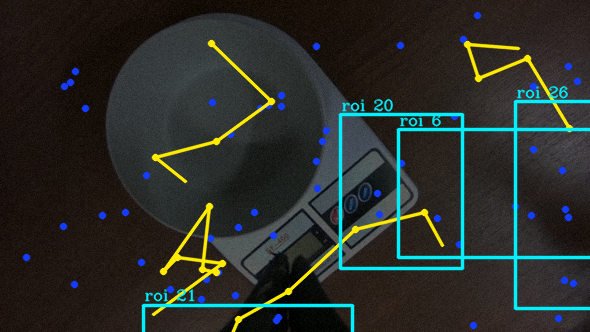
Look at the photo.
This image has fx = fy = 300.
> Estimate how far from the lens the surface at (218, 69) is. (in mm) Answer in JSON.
{"answer_mm": 198}
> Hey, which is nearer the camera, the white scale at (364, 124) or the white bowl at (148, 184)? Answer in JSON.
{"answer": "white bowl"}
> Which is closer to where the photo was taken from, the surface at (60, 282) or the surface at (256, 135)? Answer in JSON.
{"answer": "surface at (256, 135)"}
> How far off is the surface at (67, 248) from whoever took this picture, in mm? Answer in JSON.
{"answer_mm": 261}
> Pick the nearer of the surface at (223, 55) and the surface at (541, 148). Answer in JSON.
{"answer": "surface at (223, 55)"}
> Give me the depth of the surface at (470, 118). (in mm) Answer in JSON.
{"answer_mm": 250}
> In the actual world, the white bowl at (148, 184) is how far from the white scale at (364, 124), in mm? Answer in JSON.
{"answer_mm": 154}
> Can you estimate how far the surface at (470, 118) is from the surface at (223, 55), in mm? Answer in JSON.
{"answer_mm": 204}
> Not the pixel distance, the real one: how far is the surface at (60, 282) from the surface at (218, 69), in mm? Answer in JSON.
{"answer_mm": 241}
